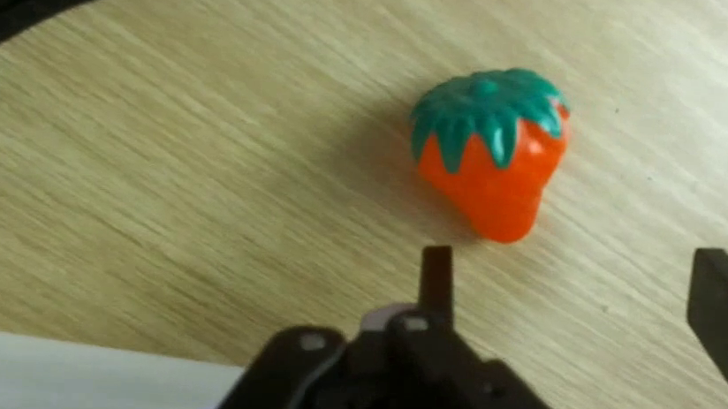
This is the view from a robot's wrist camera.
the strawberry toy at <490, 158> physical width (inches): 1.6
